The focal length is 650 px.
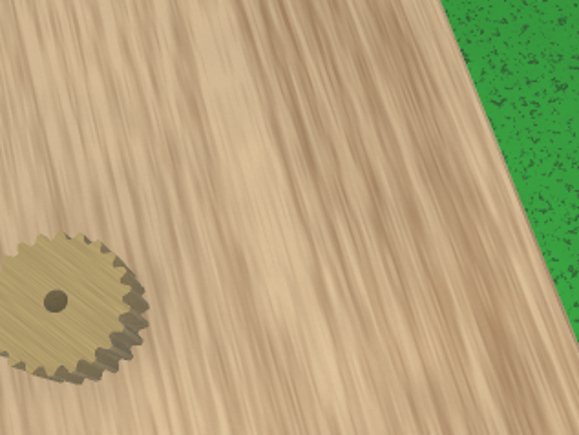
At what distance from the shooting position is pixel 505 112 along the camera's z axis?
107.4 centimetres

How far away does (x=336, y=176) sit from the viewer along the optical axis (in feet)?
0.694

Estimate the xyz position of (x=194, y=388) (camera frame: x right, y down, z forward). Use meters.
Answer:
(-0.028, 0.050, 0.189)

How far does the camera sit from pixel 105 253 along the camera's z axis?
0.604 ft

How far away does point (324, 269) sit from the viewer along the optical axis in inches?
7.91

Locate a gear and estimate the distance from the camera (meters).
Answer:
(83, 320), 0.173 meters

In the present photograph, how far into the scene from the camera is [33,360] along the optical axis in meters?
0.170

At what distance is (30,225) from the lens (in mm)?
207

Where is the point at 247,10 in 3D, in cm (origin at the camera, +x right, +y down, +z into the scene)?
(-1.4, -7.2, 23.4)

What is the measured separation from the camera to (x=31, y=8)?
0.768 ft

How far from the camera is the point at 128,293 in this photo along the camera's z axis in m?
0.176
